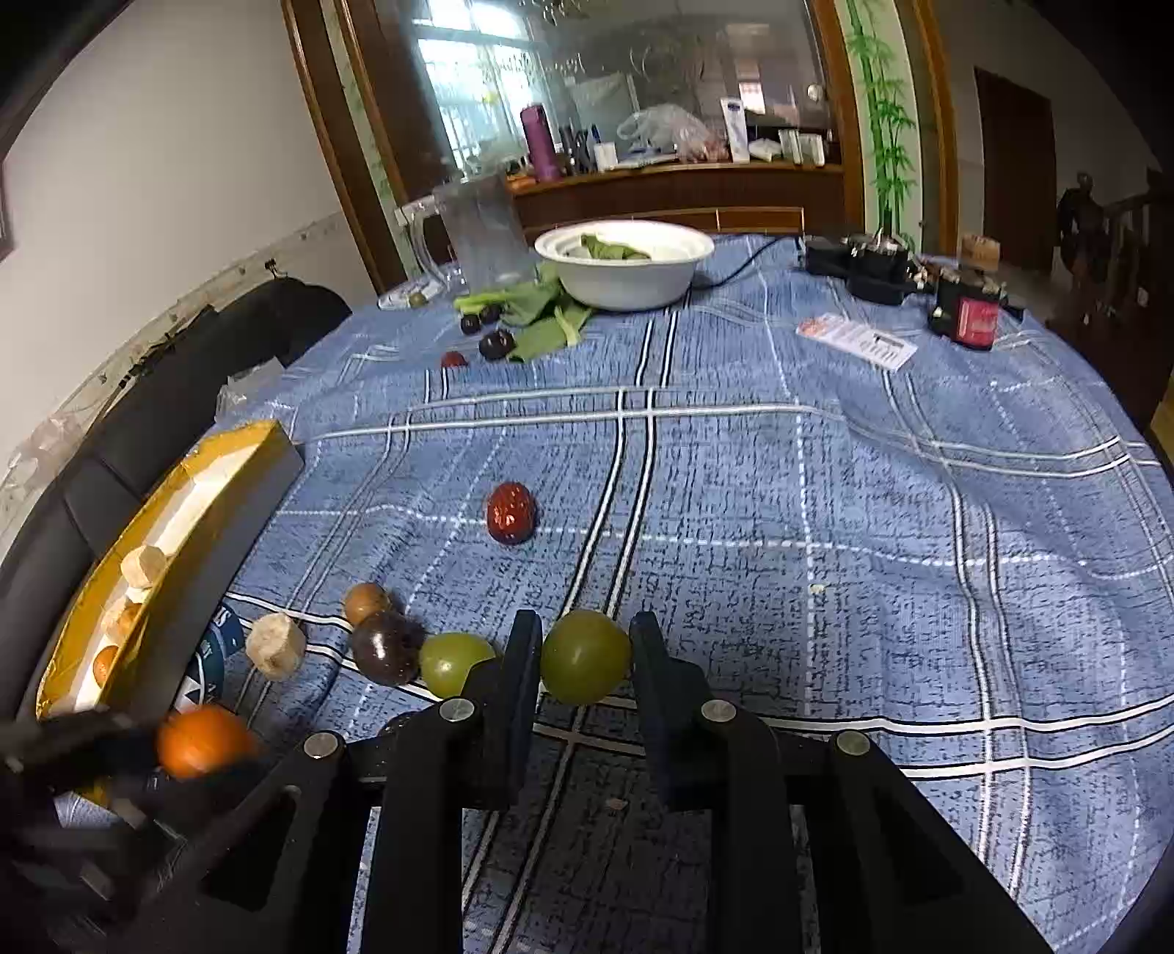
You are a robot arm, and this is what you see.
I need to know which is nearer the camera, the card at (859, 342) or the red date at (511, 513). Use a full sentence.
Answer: The nearer to the camera, of the card at (859, 342) and the red date at (511, 513), is the red date.
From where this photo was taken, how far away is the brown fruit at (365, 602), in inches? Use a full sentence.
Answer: The distance from the camera to the brown fruit at (365, 602) is 6.4 in.
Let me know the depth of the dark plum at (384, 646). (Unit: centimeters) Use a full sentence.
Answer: The depth of the dark plum at (384, 646) is 14.5 cm.
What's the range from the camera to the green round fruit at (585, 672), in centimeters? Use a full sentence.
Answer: Relative to the camera, the green round fruit at (585, 672) sits at a depth of 11.8 cm.
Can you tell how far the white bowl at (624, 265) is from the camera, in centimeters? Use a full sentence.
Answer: Seen from the camera, the white bowl at (624, 265) lies at a depth of 29.1 cm.
